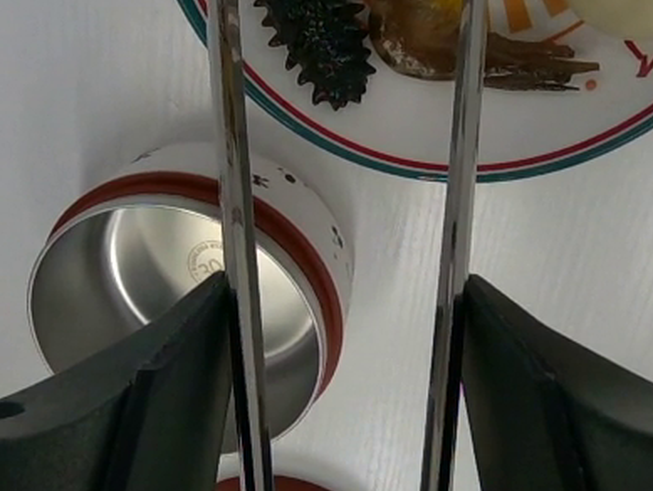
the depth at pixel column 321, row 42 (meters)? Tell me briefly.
Its depth is about 0.206 meters.
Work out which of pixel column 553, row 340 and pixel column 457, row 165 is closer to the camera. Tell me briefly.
Should be pixel column 553, row 340.
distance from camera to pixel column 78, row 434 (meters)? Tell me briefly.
It's 0.066 meters away.
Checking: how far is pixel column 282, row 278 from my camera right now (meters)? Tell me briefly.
It's roughly 0.279 meters from the lens.
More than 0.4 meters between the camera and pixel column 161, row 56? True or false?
False
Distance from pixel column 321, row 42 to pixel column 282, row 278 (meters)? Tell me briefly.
Around 0.108 meters, point to point.
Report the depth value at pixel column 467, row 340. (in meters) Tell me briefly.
Roughly 0.134 meters.
